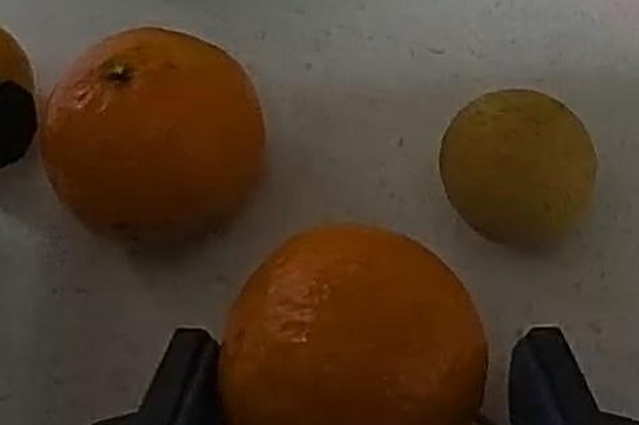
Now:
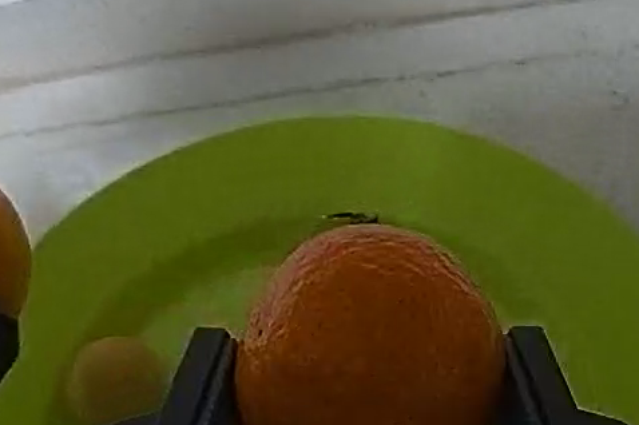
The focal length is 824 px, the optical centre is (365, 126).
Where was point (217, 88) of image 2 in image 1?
out of view
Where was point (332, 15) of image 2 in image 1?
out of view
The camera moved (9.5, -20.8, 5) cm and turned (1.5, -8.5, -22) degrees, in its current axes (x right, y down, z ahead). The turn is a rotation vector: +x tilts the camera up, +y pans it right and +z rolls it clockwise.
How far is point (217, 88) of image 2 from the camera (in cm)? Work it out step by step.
In image 1: out of view, so can't triangulate
Depth by eye ≈ 31.5 cm
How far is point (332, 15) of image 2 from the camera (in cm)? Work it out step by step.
In image 1: out of view, so can't triangulate
Depth by eye ≈ 32.1 cm
